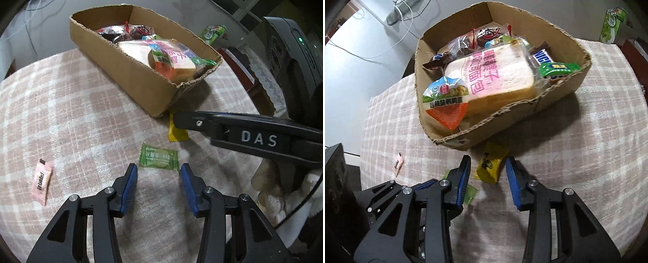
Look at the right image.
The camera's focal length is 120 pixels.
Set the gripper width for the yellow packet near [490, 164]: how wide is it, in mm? My estimate is 22 mm.
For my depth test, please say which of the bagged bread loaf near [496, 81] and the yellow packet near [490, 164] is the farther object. It would be the yellow packet.
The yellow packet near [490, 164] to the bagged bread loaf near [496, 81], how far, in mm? Around 85 mm, point to point.
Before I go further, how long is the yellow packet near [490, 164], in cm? About 4.5 cm.
